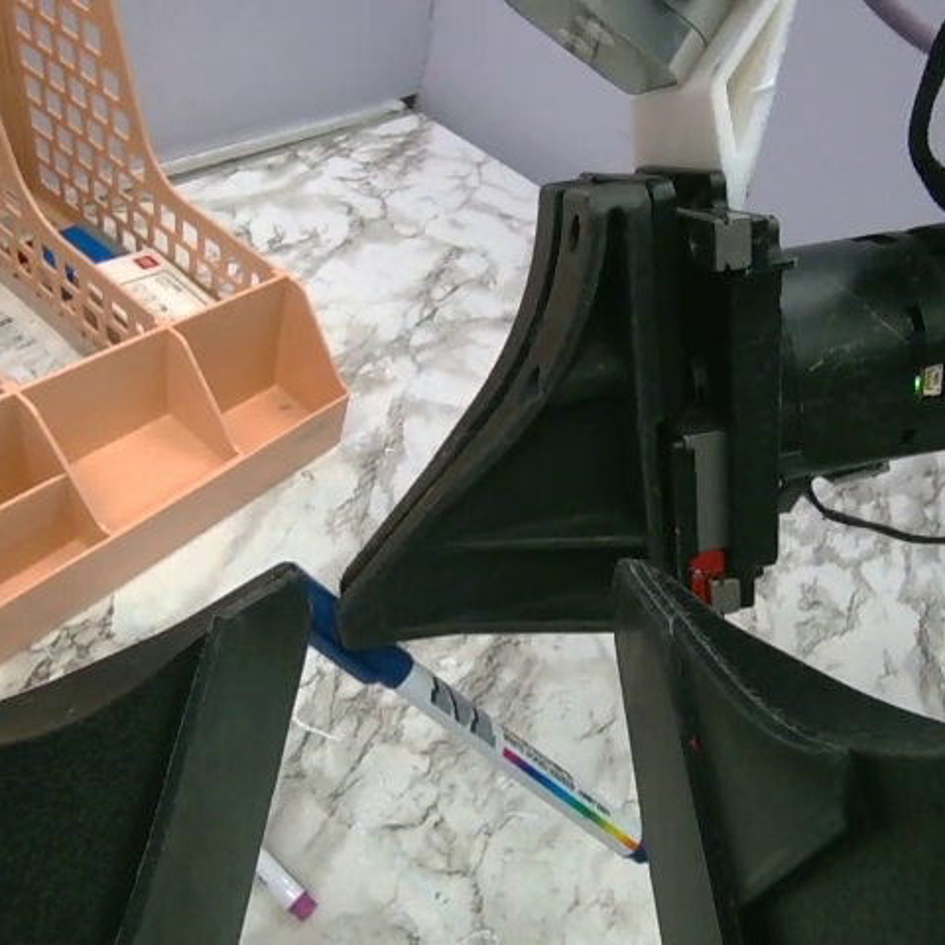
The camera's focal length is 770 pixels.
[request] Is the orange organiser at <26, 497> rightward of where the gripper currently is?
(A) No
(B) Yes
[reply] A
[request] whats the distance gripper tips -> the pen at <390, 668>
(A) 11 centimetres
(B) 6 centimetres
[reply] B
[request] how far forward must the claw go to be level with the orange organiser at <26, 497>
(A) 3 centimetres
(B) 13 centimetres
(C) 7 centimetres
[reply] B
